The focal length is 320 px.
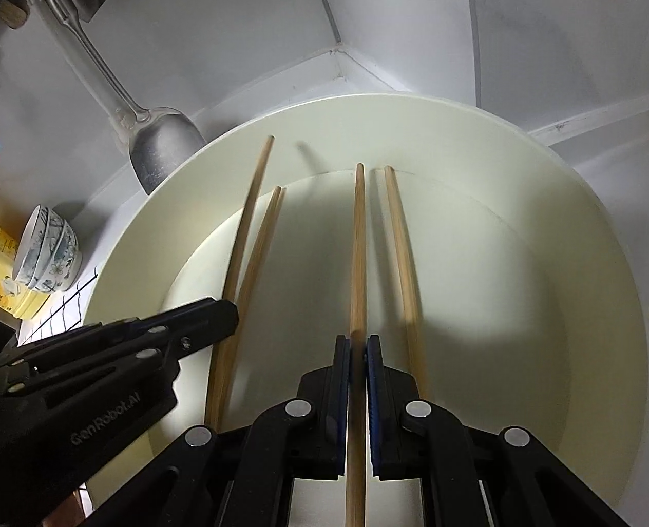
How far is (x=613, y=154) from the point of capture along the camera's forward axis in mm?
171

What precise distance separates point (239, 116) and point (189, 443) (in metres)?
0.381

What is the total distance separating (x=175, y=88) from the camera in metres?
0.310

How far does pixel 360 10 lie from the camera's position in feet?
0.700

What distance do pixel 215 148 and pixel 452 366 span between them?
0.640 ft

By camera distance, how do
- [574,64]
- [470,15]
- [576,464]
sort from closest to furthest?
[576,464] → [470,15] → [574,64]

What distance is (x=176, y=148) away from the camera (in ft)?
0.932

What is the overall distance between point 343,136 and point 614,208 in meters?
0.205

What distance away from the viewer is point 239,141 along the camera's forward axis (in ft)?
0.651

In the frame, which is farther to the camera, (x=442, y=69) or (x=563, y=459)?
(x=442, y=69)

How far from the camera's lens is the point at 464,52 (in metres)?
0.122

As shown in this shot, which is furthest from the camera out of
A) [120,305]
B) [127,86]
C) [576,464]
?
[127,86]

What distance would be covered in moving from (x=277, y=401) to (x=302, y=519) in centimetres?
6.4

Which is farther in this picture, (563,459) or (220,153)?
(220,153)

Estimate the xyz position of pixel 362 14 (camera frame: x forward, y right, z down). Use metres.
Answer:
(0.213, 0.027, -0.220)

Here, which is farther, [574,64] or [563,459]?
[574,64]

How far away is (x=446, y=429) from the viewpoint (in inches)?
2.57

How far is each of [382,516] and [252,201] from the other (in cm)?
18.2

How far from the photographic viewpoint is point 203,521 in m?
0.046

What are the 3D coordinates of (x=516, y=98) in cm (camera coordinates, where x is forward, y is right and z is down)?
(14.0, 10.8, -9.8)

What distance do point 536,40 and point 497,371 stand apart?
17.6cm

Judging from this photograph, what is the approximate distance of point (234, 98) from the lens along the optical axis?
343 millimetres

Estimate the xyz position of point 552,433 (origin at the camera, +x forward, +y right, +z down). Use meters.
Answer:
(0.097, 0.099, 0.076)
